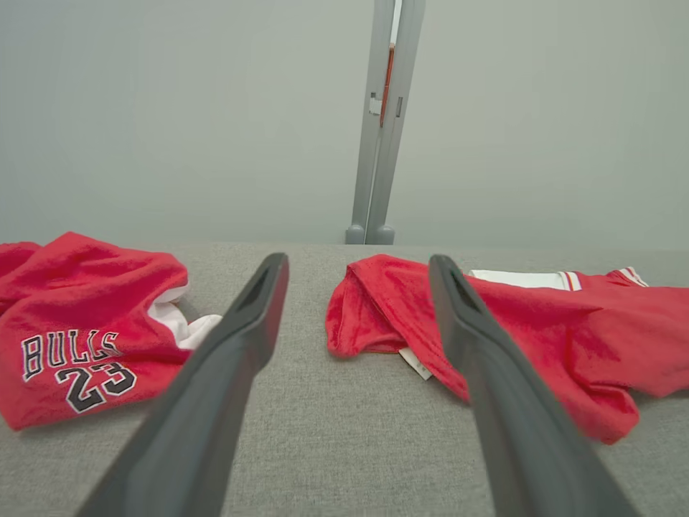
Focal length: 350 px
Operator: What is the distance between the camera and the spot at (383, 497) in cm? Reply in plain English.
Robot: The depth of the spot at (383, 497) is 19.6 centimeters.
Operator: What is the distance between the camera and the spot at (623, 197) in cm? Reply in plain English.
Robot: The depth of the spot at (623, 197) is 76.4 centimeters.
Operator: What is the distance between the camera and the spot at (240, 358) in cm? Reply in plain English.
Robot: The depth of the spot at (240, 358) is 7.5 centimeters.
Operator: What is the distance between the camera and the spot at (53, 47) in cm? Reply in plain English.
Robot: The depth of the spot at (53, 47) is 50.7 centimeters.
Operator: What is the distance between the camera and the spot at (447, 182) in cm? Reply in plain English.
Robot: The depth of the spot at (447, 182) is 70.4 centimeters.
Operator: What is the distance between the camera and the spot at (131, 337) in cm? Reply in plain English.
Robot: The depth of the spot at (131, 337) is 22.3 centimeters.
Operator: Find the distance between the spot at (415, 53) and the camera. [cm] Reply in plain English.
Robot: In this image, the depth of the spot at (415, 53) is roughly 57.1 centimeters.
